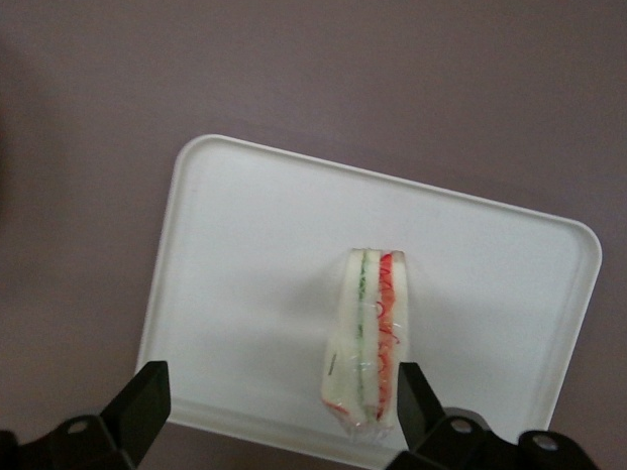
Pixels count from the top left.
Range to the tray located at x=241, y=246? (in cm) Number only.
35.5
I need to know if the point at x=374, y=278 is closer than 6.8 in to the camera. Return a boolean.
False
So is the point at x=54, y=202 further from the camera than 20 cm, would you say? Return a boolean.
True
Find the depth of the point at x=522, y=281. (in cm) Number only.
34.9
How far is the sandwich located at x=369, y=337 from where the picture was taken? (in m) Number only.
0.325
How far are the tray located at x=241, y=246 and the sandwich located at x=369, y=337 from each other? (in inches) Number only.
5.4
